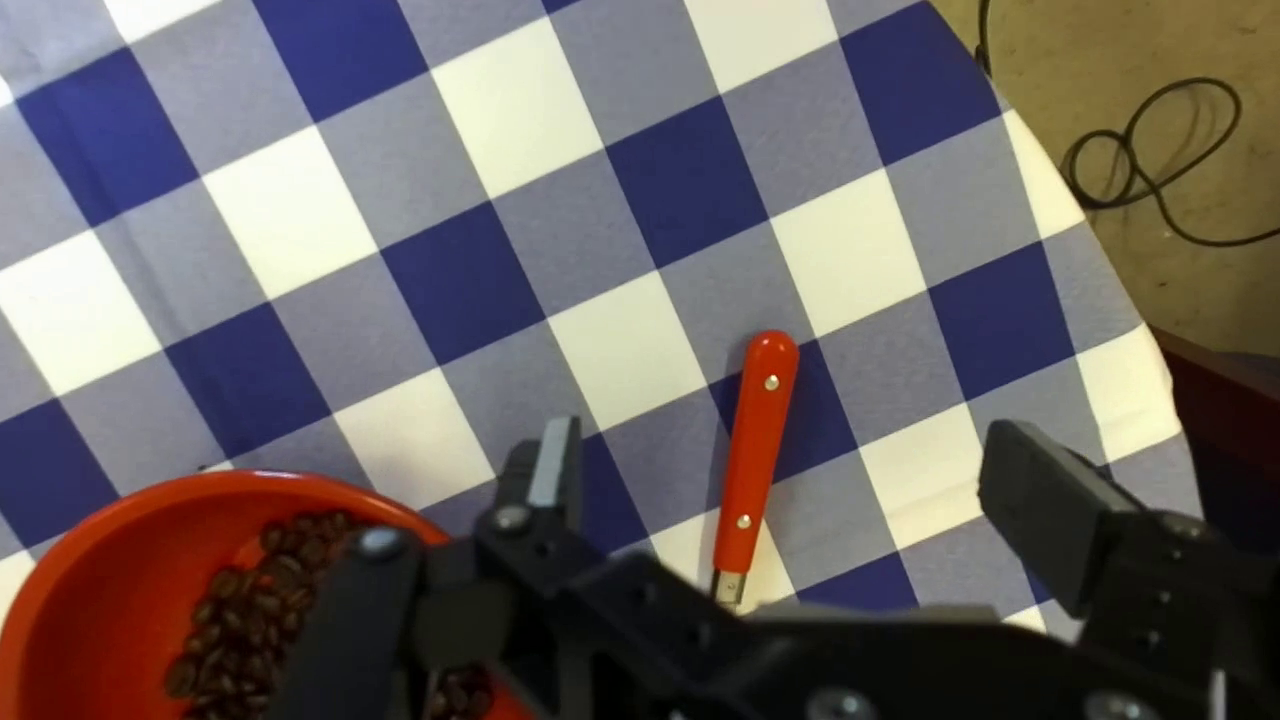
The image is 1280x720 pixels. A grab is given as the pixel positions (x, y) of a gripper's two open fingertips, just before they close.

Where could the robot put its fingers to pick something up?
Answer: [[695, 452], [798, 468]]

